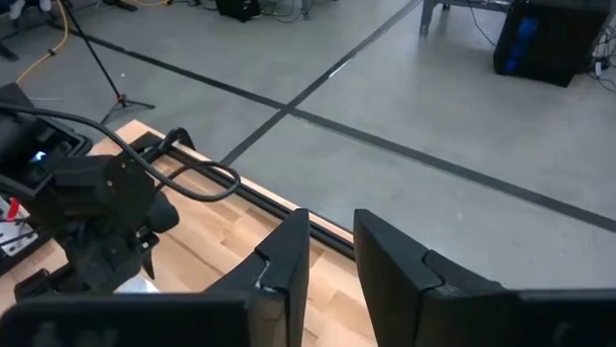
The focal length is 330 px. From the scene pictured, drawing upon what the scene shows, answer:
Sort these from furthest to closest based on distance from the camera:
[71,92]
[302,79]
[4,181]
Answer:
[71,92] → [302,79] → [4,181]

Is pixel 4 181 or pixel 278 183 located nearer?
pixel 4 181

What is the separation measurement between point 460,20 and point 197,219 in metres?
3.338

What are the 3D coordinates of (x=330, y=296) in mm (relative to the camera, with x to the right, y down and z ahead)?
(34, 186, 500)

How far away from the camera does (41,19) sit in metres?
3.937

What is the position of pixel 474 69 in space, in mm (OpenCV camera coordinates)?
(1277, -801, 2507)

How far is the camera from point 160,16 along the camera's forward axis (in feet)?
12.586

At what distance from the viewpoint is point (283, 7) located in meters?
3.554

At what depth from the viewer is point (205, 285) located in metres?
0.529

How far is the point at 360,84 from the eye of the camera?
8.172 feet

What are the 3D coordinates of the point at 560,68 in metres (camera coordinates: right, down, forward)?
(1.766, -0.738, 2.281)

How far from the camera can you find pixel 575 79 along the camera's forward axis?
2.326 m

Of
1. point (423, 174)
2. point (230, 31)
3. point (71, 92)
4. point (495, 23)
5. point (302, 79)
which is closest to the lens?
point (423, 174)

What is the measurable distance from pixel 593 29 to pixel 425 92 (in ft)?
3.504

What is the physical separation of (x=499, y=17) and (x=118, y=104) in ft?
11.400

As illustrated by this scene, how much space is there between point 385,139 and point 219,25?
96.23 inches

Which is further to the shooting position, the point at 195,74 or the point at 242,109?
the point at 195,74

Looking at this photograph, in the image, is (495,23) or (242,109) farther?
(495,23)

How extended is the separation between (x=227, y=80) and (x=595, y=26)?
2.569 meters

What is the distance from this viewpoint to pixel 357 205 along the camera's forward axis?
170.7cm

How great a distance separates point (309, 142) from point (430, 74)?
46.35 inches

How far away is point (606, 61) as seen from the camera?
2.359 m

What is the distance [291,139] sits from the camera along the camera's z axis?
210.7 cm
